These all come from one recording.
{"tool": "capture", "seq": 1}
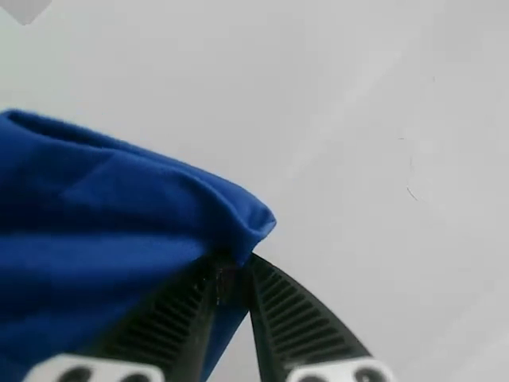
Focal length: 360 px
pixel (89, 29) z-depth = 18.1 inches
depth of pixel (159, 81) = 17.6 inches
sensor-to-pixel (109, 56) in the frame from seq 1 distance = 17.9 inches
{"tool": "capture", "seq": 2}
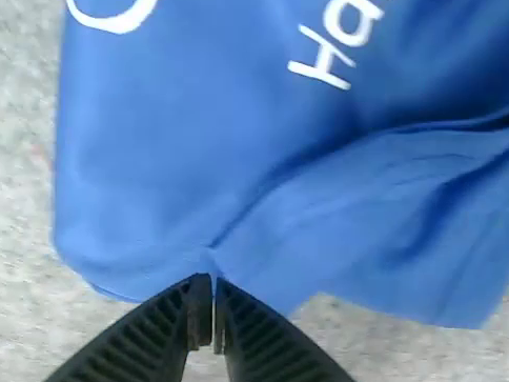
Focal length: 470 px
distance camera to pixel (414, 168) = 6.9 inches
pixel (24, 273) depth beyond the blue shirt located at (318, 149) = 1.4 inches
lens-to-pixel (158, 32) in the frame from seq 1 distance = 17.6 inches
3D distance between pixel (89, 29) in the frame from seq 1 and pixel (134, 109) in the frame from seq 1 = 4.8 inches
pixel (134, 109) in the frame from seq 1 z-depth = 17.6 inches
